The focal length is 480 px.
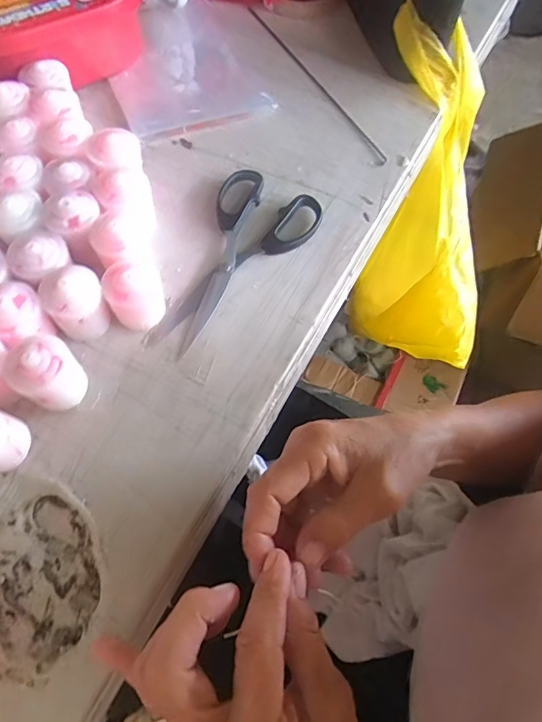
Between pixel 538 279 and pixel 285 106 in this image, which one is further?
pixel 538 279

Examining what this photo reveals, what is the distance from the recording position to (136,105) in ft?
1.430

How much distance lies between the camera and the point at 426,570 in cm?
35.0

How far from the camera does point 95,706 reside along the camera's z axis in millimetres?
254

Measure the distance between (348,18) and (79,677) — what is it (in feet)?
2.032

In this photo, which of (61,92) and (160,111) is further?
(160,111)

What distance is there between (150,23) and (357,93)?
235mm

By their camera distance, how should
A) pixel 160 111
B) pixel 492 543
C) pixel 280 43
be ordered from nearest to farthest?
pixel 492 543, pixel 160 111, pixel 280 43

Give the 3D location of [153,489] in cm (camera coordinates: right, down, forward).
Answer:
(-7.3, 7.9, 29.4)

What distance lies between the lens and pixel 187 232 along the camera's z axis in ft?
1.233

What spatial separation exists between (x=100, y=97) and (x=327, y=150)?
21.9 centimetres

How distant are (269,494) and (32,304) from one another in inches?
7.48

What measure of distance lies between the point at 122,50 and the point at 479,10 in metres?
0.390

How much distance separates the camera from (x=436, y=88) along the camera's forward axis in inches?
18.23

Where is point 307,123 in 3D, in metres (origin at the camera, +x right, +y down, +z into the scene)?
(0.033, -0.216, 0.440)

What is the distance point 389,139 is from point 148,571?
0.398 meters

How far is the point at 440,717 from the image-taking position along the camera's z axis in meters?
0.282

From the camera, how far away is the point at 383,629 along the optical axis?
0.362 meters

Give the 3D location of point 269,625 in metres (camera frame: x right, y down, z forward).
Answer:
(-0.001, 0.113, 0.204)

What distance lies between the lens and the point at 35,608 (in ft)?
0.874

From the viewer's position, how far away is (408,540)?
1.232 ft

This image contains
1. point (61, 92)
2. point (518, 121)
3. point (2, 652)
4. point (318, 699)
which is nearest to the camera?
point (318, 699)
